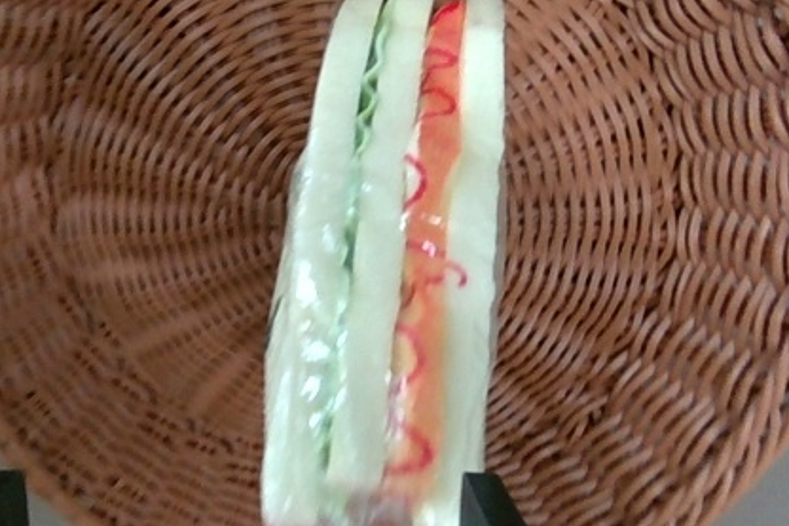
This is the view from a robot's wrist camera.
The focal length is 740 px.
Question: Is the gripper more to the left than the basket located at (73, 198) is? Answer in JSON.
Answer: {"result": false}

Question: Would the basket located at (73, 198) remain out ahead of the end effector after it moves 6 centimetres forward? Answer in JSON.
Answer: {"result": true}

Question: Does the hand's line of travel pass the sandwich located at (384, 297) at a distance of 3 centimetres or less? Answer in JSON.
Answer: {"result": false}

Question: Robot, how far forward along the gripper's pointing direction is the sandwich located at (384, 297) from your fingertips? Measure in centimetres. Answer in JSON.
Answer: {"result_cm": 1.7}

